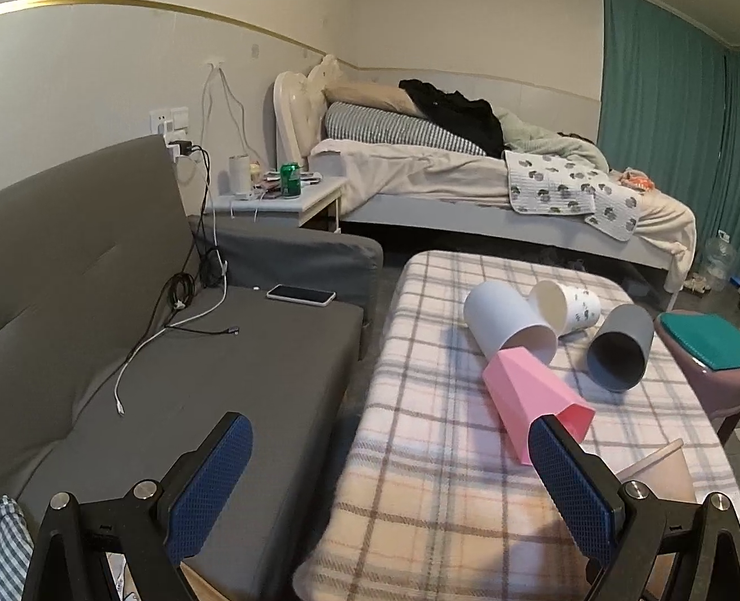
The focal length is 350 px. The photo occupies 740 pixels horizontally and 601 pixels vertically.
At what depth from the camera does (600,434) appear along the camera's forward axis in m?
0.253

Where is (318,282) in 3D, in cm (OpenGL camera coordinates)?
(-13.1, 4.6, -87.1)

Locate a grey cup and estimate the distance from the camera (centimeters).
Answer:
(620,348), 33.6 centimeters

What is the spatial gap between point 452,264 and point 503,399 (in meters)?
0.340

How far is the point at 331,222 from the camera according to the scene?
4.793 ft

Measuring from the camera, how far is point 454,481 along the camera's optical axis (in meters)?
0.229

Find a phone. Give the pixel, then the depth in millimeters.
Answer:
(301, 294), 864 millimeters

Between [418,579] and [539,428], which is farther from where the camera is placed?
[418,579]

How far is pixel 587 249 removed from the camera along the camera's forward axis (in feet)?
4.519

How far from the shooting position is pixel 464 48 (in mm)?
2222

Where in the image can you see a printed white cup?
(568,305)

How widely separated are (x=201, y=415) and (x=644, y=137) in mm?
3667

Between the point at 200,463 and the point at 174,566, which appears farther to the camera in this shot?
the point at 200,463

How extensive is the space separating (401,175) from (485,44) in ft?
6.197

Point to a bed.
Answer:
[486, 187]

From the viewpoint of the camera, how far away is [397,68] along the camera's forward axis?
2.413m

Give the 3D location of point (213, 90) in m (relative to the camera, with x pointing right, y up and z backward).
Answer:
(-0.560, 0.749, -0.977)

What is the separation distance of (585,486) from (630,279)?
2.098 meters

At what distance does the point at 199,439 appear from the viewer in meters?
0.478

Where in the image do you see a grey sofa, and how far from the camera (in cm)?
(120, 339), 61.2 cm

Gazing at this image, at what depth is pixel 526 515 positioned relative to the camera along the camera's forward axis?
19.6 cm

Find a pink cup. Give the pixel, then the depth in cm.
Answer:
(531, 398), 23.1 cm

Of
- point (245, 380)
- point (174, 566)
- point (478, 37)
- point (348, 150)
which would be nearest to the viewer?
point (174, 566)
